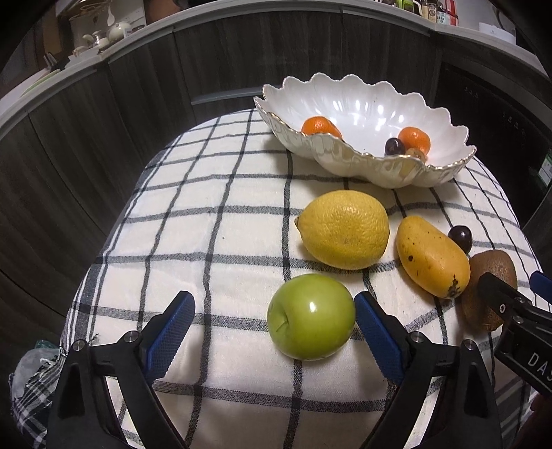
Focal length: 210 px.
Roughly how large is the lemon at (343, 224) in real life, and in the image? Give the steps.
True size ~ 5.3 cm
Endpoints: (330, 192), (361, 269)
Size in the image = sqrt((361 - 330)**2 + (269 - 192)**2) = 83 px
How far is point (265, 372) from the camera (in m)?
0.109
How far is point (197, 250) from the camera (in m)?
0.169
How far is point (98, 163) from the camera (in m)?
0.621
